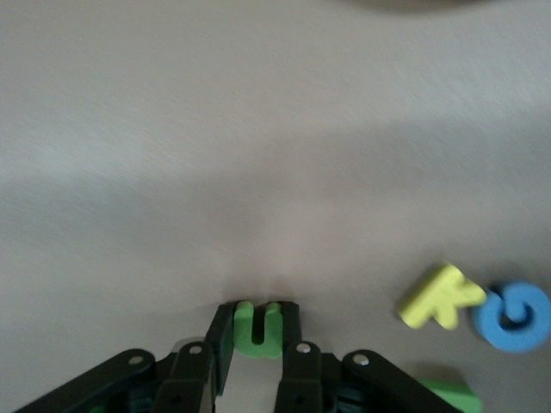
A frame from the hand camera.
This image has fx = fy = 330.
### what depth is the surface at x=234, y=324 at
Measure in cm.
About 15.1 cm

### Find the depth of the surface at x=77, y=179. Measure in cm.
About 15.2 cm

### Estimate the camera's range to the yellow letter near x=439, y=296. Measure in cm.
About 14.7 cm

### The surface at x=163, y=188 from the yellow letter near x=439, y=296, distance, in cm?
About 13.3 cm

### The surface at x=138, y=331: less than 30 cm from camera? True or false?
True

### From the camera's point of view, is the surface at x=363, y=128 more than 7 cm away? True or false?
True

